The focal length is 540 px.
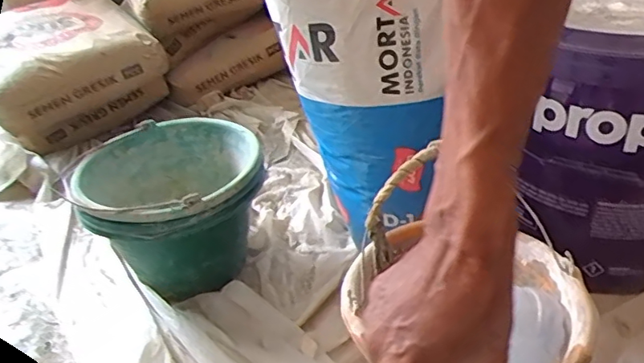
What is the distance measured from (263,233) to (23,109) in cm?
62.6

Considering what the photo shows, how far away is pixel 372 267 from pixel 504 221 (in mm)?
306

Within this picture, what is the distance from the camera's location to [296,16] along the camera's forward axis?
2.186ft

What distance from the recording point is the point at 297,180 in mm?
1078

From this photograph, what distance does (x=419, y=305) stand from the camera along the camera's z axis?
0.308 meters

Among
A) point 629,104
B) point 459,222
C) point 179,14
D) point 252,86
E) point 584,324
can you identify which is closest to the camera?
point 459,222

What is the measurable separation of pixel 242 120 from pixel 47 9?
1.969 feet

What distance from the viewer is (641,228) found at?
69.3 centimetres

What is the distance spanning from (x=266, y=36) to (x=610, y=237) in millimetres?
1012

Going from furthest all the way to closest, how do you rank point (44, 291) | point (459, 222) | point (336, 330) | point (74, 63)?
point (74, 63) > point (44, 291) > point (336, 330) > point (459, 222)

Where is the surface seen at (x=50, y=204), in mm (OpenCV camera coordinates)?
(-525, 44, 1048)

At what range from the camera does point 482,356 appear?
30.7cm

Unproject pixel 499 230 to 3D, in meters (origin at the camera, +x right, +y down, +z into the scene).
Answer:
(0.098, 0.027, 0.300)

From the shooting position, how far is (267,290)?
32.56 inches

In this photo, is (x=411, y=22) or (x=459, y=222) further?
(x=411, y=22)

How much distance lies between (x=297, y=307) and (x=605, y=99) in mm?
491

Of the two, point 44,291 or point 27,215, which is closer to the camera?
point 44,291

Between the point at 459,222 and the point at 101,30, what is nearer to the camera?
the point at 459,222

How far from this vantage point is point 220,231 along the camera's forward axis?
73.7 centimetres

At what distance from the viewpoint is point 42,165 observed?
1.217 m

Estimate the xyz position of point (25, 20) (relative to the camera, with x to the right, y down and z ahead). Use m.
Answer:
(-0.731, -0.396, 1.333)

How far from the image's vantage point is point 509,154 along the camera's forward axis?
29.9cm

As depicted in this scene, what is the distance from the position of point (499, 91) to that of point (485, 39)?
1.16 inches
